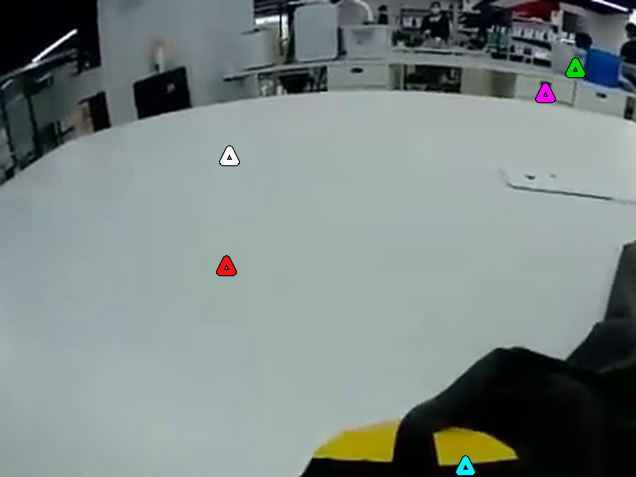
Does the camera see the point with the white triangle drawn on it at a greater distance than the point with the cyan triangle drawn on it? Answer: yep
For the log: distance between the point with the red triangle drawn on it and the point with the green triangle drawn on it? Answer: 272.1 centimetres
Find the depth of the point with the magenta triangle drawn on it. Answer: 176.4 centimetres
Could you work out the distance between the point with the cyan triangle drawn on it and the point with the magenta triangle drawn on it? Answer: 236.0 centimetres
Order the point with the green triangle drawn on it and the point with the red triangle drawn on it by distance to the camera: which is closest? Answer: the point with the red triangle drawn on it
